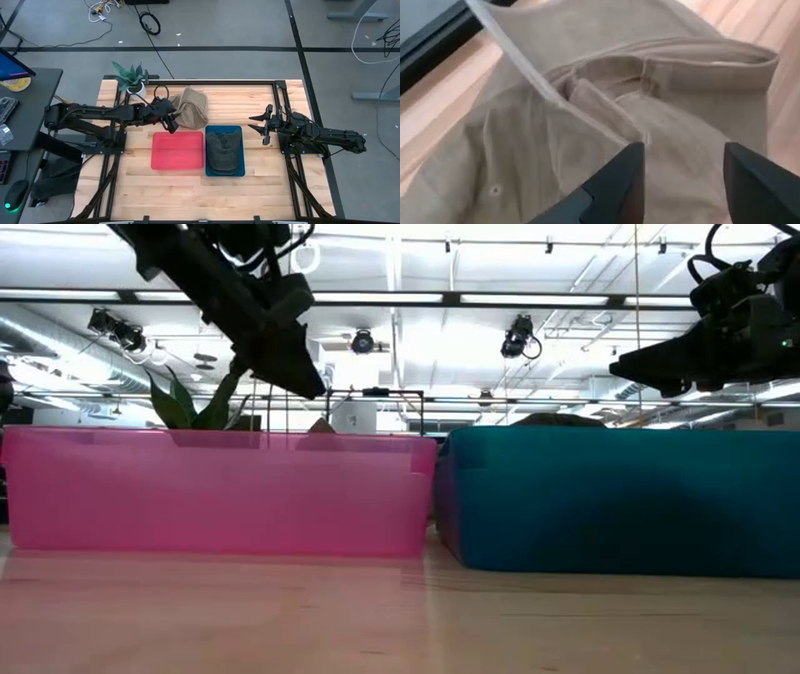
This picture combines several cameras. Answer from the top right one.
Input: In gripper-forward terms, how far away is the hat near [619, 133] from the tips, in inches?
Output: 3.6 in along the approach axis.
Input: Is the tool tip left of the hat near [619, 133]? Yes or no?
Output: no
